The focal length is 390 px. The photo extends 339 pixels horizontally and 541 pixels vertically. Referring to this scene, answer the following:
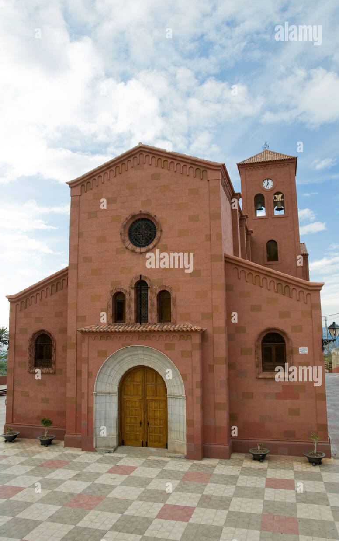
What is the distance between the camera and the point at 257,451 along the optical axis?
1401cm

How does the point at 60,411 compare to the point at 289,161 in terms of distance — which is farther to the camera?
the point at 289,161

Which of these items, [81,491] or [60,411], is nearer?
[81,491]

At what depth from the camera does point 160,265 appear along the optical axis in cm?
1623

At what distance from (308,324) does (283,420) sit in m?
3.77

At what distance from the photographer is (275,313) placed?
15292 millimetres

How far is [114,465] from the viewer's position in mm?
13764

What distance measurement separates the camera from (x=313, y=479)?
12.2 metres

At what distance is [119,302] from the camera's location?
16844mm

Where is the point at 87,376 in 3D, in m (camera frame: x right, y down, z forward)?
(-3.38, 4.33, 15.88)

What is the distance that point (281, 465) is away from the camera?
13.5 metres

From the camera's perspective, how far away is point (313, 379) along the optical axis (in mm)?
14528

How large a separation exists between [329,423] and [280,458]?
21.8ft

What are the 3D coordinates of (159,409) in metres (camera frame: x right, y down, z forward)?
(-0.39, 5.56, 15.48)

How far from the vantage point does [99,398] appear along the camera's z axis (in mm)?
15768

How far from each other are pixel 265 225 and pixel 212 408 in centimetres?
1521

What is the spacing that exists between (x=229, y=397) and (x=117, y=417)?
4.60 meters

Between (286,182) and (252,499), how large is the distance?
2072cm

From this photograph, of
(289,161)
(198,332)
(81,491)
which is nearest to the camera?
(81,491)

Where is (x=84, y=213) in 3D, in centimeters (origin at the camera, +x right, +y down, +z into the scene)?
(-383, -258, 1772)

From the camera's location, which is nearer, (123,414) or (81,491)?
(81,491)

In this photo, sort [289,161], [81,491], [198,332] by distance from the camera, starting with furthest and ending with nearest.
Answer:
[289,161] > [198,332] > [81,491]

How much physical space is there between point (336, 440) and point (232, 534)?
967cm
